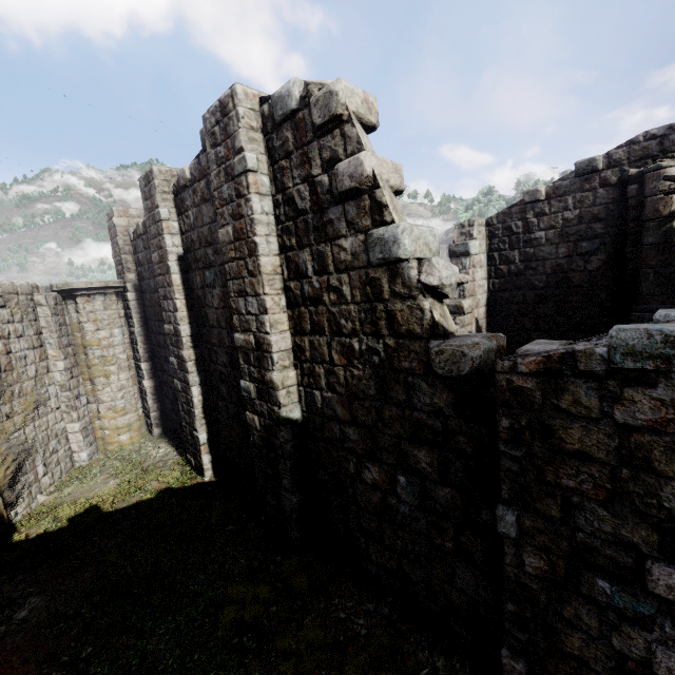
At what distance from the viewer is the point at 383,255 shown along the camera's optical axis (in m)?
4.29

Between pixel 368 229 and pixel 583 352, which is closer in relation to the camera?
pixel 583 352

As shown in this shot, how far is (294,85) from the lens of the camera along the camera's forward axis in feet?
16.0

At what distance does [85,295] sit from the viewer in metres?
11.7

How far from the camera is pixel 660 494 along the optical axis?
2.45 metres

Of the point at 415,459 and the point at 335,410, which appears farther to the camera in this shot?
the point at 335,410

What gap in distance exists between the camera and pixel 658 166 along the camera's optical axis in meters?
8.55

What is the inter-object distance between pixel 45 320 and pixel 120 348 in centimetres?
235

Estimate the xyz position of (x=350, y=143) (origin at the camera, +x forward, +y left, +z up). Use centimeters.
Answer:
(439, -17, 252)

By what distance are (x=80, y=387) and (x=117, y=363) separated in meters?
1.37

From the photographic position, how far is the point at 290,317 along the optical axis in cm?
597

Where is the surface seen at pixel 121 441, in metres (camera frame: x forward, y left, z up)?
(12.55, 8.02, -3.86)

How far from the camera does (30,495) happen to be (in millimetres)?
9422

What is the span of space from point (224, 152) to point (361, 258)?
337 centimetres

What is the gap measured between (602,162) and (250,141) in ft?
33.4

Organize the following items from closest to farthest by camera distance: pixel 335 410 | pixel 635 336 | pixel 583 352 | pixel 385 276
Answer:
pixel 635 336 → pixel 583 352 → pixel 385 276 → pixel 335 410

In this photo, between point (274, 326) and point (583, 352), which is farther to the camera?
point (274, 326)

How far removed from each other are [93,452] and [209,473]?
223 inches

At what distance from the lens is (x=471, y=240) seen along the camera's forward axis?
37.6 ft

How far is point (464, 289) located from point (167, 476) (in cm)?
1112

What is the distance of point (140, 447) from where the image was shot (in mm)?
12406

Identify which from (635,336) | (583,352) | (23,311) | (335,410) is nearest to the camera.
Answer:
(635,336)

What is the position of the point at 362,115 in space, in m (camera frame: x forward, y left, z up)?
(4.57, -0.34, 3.01)
